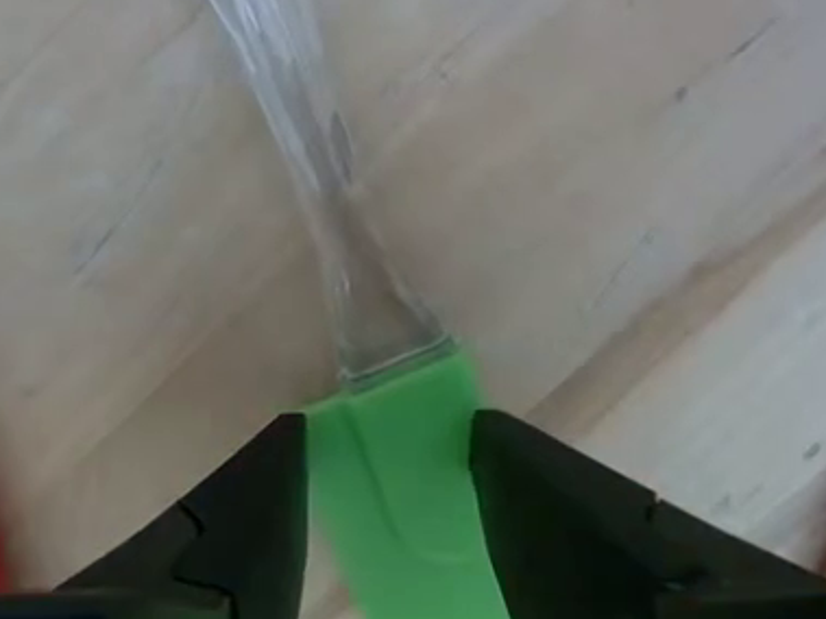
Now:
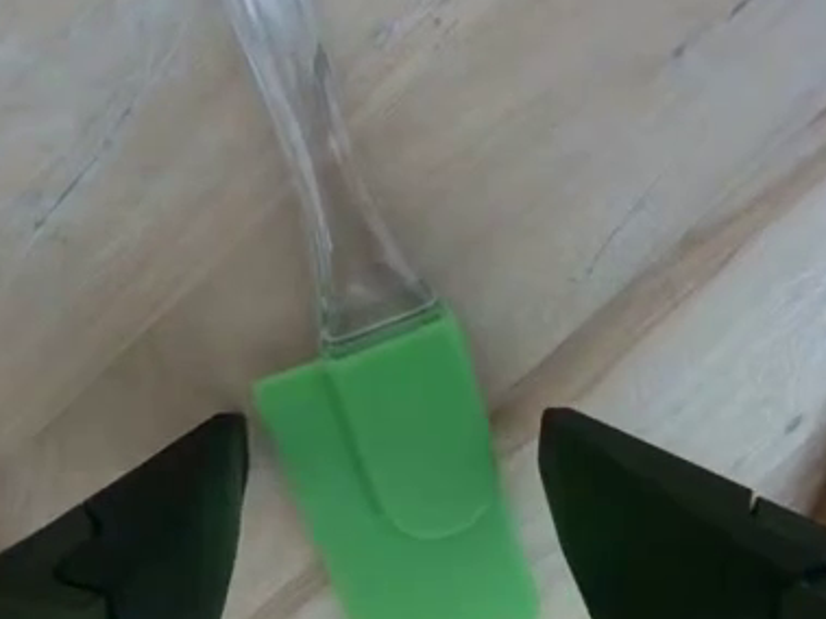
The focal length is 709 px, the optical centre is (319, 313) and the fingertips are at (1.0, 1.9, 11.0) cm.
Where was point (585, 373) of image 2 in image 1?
[597, 402]
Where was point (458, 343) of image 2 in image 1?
[470, 375]
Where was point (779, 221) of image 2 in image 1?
[789, 252]
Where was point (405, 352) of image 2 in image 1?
[419, 386]
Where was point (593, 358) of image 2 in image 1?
[605, 388]
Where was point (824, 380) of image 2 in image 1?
out of view
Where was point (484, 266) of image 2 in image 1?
[495, 302]
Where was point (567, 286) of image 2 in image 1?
[578, 318]
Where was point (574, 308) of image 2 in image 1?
[585, 339]
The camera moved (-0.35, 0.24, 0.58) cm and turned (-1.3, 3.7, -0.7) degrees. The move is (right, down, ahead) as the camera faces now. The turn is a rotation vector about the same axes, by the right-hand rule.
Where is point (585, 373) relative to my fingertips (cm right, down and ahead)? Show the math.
Match in image 1: (597, 402)
Lens distortion: small
With the camera's turn undone = (597, 402) rotated by (1.3, -3.7, 0.7) degrees = (544, 387)
Disparity in x = 544 − 585 = -41 px
Pixels from centre = 544 − 319 = 225 px
Depth = (focal length × move right − pixels from centre × move ahead) / disparity = (709 × (-0.35) − 225 × 0.58) / (-41) = (-248.15 − 130.5) / (-41) = -378.65 / (-41) = 9.2 cm
Right of the camera = (x − centre x) × depth / focal length = (585 − 319) × 9.2 / 709 = 3.5 cm
Down from the camera = (y − centre y) × depth / focal length = (373 − 313) × 9.2 / 709 = 0.8 cm
Offset = (right, down, depth) − fingertips = (3.5, 0.8, 9.2) − (1.0, 1.9, 11.0) = (2.5, -1.1, -1.8) cm
Between the fingers? maybe
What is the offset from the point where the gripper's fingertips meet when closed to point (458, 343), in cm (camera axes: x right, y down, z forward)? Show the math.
Match in image 1: (470, 375)
Lens distortion: small
With the camera's turn undone = (470, 375) rotated by (1.3, -3.7, 0.7) degrees = (422, 360)
Disparity in x = 422 − 458 = -36 px
Pixels from centre = 422 − 319 = 103 px
Depth = (focal length × move right − pixels from centre × move ahead) / disparity = (709 × (-0.35) − 103 × 0.58) / (-36) = (-248.15 − 59.74) / (-36) = -307.89 / (-36) = 8.6 cm
Right of the camera = (x − centre x) × depth / focal length = (458 − 319) × 8.6 / 709 = 1.7 cm
Down from the camera = (y − centre y) × depth / focal length = (343 − 313) × 8.6 / 709 = 0.4 cm
Offset = (right, down, depth) − fingertips = (1.7, 0.4, 8.6) − (1.0, 1.9, 11.0) = (0.7, -1.5, -2.4) cm
Between the fingers? no
